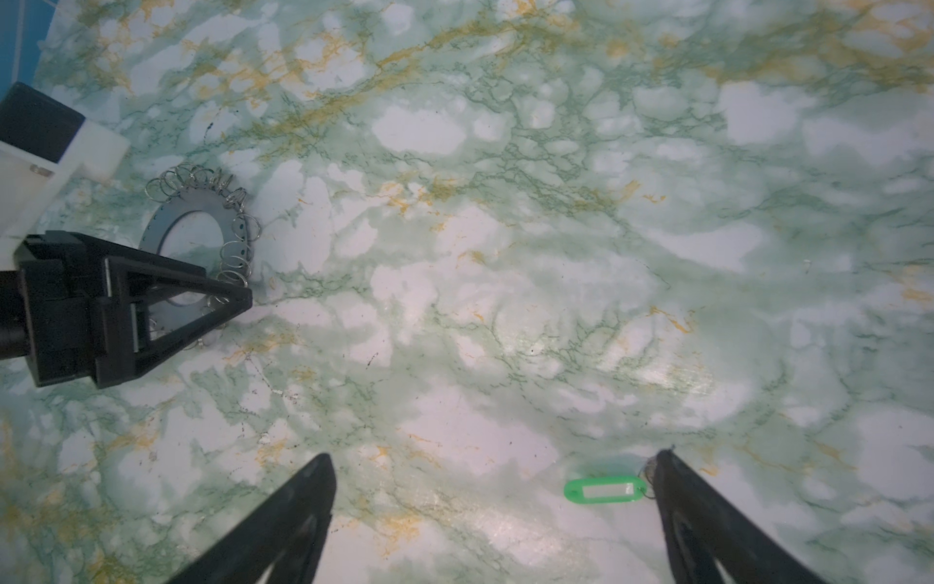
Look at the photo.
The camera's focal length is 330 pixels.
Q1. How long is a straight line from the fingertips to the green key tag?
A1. The green key tag lies roughly 144 mm from the fingertips.

